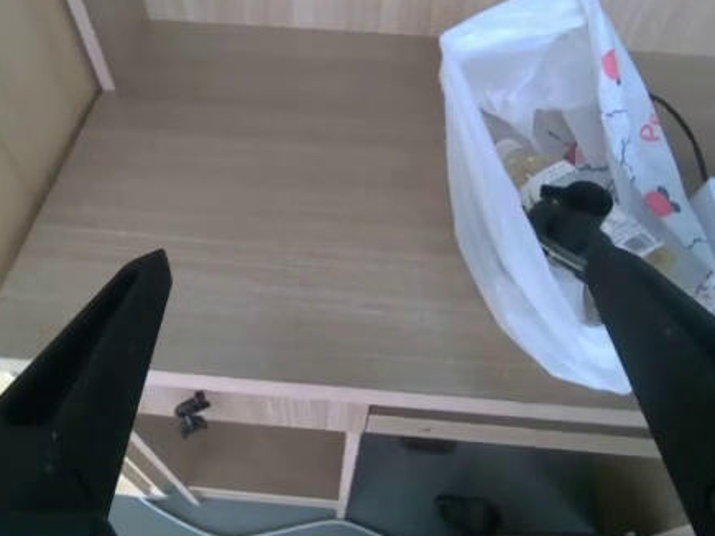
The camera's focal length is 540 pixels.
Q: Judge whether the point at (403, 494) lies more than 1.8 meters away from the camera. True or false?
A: False
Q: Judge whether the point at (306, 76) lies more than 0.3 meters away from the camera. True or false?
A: True
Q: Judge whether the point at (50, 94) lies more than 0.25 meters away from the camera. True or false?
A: True
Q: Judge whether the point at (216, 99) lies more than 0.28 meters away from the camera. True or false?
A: True
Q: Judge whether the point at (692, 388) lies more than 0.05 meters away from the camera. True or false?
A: True
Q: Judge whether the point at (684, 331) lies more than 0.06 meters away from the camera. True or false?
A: True
